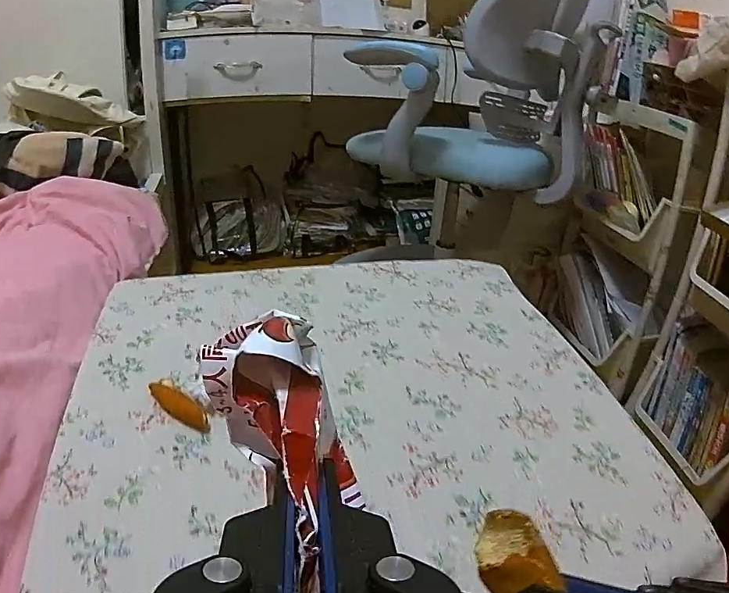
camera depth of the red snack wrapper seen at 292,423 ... 4.2 inches
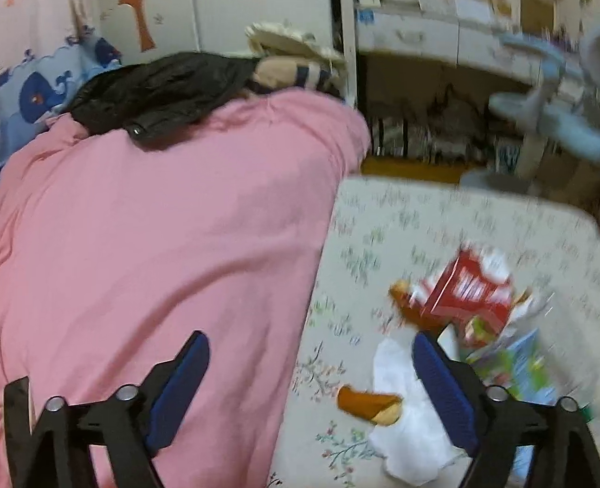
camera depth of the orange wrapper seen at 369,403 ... 7.2 inches
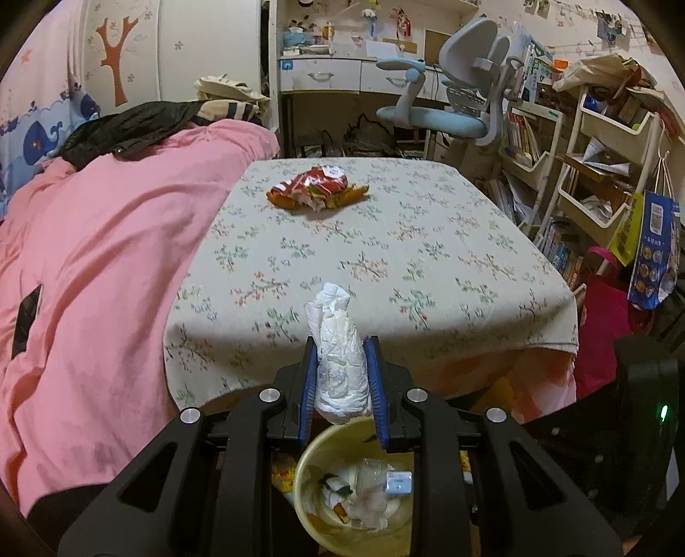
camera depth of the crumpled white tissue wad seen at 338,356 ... 4.1 inches
